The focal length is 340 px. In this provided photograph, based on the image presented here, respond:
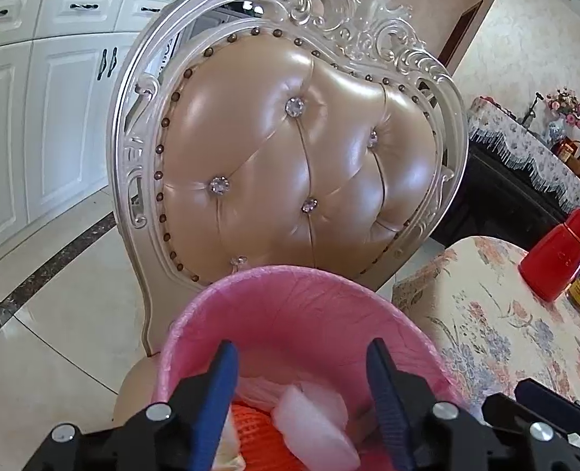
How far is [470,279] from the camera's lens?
0.523m

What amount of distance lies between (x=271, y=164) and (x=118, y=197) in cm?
18.6

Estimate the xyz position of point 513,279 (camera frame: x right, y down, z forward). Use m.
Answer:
(0.496, 0.089, 0.625)

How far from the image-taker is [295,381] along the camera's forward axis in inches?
12.79

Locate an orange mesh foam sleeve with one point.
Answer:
[264, 447]

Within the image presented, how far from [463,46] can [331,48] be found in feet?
9.077

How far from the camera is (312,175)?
423mm

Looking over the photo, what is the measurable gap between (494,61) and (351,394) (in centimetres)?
282.6

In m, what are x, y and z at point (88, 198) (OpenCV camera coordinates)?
(-0.965, -0.198, 1.404)

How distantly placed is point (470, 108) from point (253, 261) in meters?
2.521

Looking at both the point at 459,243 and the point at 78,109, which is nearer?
the point at 459,243

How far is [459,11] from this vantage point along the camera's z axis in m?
2.844

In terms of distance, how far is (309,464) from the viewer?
0.236 m

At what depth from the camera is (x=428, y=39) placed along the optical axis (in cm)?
314.9

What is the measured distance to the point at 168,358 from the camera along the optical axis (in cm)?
18.0

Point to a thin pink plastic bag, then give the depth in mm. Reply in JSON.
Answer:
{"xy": [304, 311], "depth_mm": 310}

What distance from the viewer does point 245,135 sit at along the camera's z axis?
1.233 ft

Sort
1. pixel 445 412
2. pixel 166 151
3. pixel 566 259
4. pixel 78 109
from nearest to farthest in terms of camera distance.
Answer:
pixel 445 412, pixel 166 151, pixel 566 259, pixel 78 109

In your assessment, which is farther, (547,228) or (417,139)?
(547,228)
